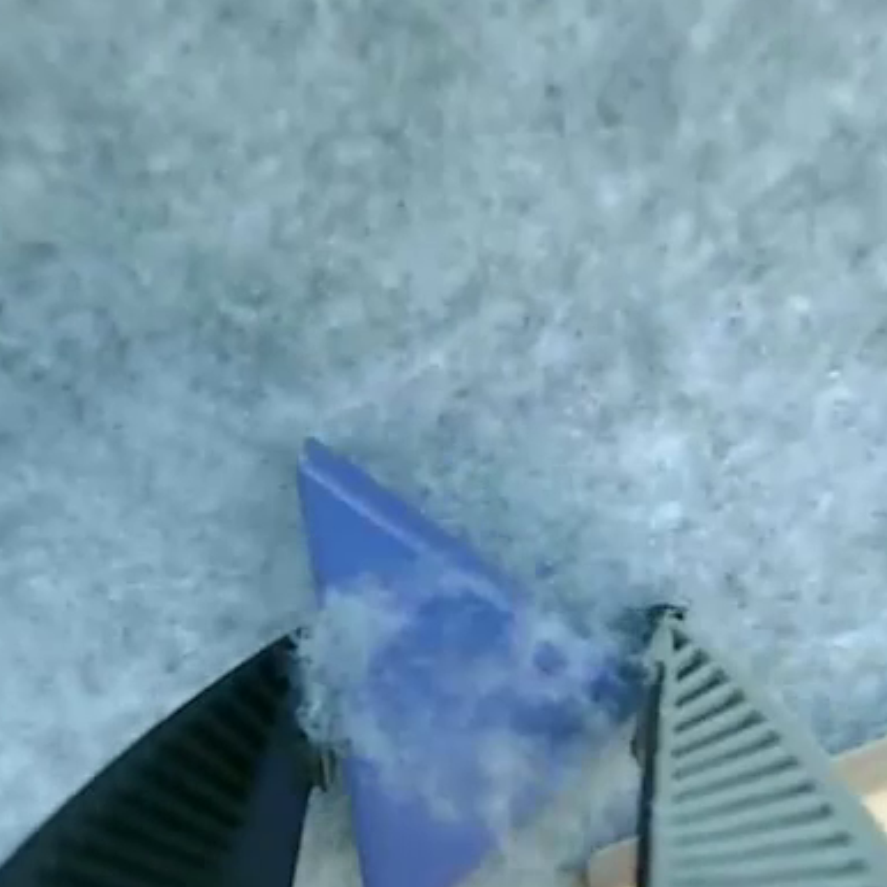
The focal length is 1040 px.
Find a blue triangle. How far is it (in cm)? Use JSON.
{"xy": [476, 683], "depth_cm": 11.3}
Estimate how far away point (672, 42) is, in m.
0.095
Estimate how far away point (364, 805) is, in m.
0.121
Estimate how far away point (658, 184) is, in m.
0.101
